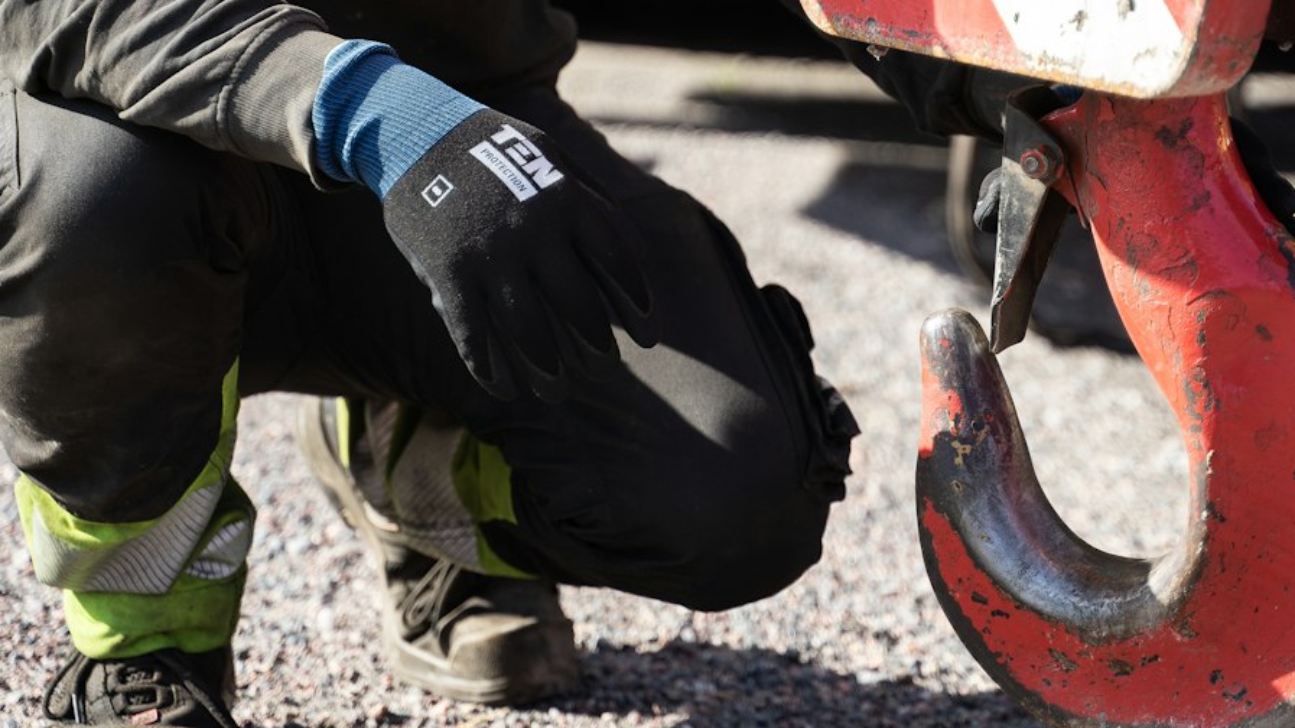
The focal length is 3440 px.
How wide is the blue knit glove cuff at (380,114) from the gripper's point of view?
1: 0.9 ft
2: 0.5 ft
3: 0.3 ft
3
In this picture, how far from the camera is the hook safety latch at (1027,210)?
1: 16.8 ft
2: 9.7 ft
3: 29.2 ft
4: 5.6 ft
4
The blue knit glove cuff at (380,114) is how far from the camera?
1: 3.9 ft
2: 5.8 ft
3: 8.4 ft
2
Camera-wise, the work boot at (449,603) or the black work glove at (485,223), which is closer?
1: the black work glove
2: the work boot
1
